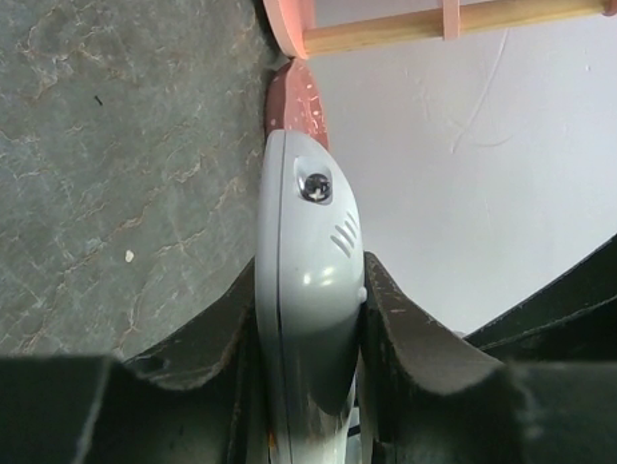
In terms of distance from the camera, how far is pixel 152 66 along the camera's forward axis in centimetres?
31.1

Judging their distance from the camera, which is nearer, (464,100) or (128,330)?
(128,330)

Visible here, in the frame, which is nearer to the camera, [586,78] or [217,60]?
[217,60]

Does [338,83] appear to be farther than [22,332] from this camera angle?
Yes

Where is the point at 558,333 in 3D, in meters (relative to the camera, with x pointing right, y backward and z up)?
(0.079, -0.165, -0.032)

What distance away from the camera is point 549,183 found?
0.710 m

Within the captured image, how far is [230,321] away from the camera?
3.84 inches

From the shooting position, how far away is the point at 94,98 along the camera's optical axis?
25.5 centimetres

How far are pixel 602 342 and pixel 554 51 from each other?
59.3 cm

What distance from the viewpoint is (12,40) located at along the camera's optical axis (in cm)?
20.7

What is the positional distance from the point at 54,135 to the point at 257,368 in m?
0.176

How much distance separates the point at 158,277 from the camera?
30.2 cm

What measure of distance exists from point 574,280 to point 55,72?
22.5 centimetres

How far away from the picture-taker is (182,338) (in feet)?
0.296

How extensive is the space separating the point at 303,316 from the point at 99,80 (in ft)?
0.696

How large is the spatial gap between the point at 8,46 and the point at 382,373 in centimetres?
20.0

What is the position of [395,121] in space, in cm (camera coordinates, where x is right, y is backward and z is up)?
(12.2, -72.3, 15.6)

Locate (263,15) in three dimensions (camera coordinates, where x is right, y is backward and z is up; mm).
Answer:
(-47, -535, 226)

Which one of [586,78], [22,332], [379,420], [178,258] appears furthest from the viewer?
[586,78]

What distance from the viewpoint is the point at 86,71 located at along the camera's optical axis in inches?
9.85

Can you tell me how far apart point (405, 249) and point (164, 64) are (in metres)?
0.538

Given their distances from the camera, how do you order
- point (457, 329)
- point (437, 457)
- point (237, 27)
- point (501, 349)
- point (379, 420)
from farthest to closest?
point (457, 329)
point (237, 27)
point (501, 349)
point (379, 420)
point (437, 457)

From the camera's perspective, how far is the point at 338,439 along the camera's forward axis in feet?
0.380
